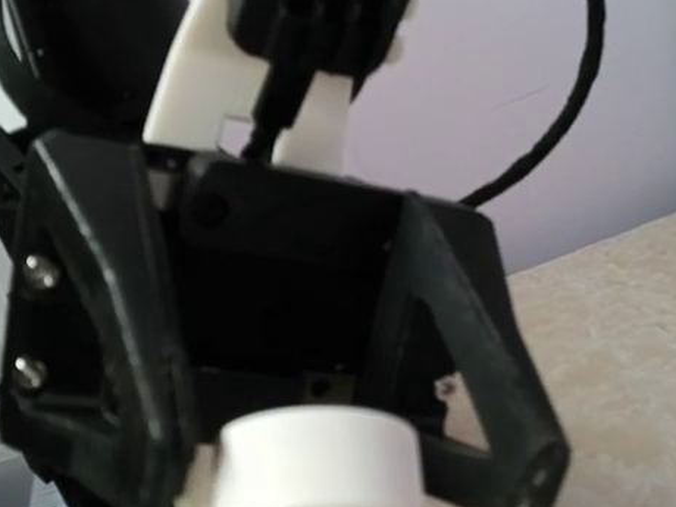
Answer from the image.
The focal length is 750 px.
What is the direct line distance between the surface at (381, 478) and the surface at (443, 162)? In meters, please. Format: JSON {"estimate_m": 0.739}
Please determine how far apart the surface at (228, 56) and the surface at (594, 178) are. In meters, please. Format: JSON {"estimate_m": 0.781}
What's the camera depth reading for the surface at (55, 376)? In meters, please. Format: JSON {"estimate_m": 0.140}
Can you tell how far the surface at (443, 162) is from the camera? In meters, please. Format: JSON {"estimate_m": 0.807}
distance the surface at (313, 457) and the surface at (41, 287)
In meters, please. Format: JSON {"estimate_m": 0.075}
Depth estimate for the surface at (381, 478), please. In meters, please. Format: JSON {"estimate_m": 0.087}
